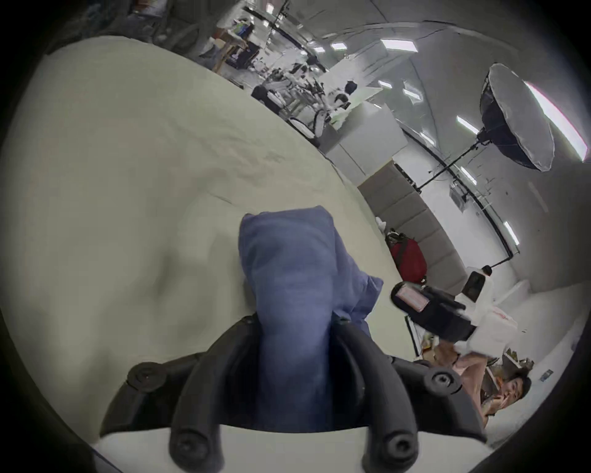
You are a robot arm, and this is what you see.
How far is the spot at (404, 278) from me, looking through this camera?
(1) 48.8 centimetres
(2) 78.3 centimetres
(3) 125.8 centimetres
(2) 78.3 centimetres
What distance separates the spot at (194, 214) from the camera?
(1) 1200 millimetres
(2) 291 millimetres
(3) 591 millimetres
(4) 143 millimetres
(4) 143 millimetres
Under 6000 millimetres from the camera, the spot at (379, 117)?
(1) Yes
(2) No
(1) Yes
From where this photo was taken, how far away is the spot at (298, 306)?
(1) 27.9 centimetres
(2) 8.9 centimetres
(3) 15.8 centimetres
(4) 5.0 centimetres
(2) 8.9 centimetres
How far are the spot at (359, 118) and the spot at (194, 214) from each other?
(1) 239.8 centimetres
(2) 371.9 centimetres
(2) 371.9 centimetres
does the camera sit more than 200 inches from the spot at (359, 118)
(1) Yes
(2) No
(2) No
